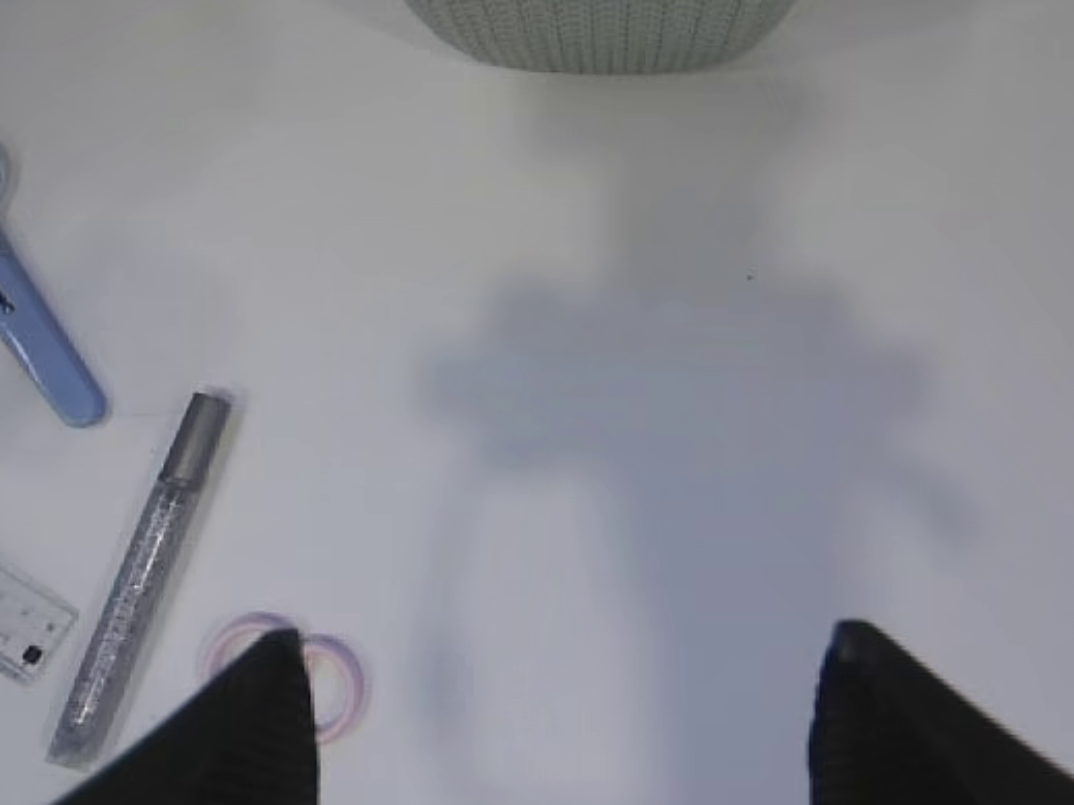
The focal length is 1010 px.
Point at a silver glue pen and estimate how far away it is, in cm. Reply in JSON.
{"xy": [139, 584], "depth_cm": 34.1}
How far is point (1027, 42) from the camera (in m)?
0.358
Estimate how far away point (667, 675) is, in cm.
33.8
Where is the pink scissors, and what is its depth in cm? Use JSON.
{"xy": [352, 677], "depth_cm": 34.3}
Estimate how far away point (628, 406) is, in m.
0.350
